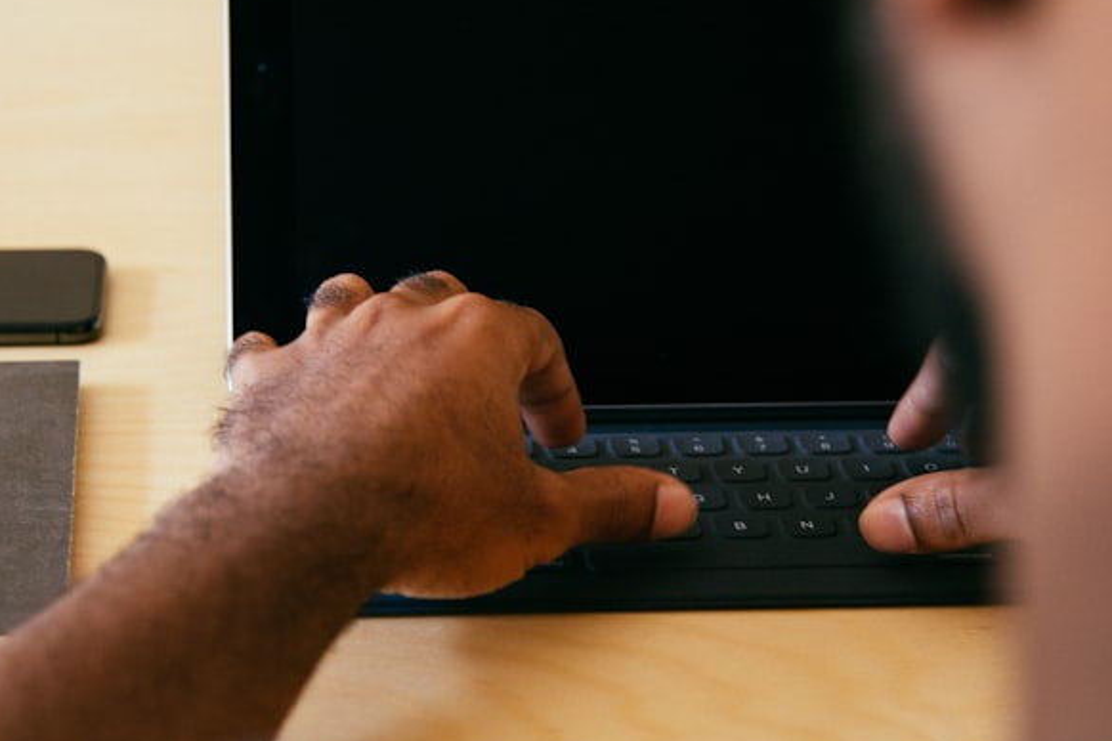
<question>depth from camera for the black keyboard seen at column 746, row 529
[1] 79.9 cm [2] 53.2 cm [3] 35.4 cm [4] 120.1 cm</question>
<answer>1</answer>
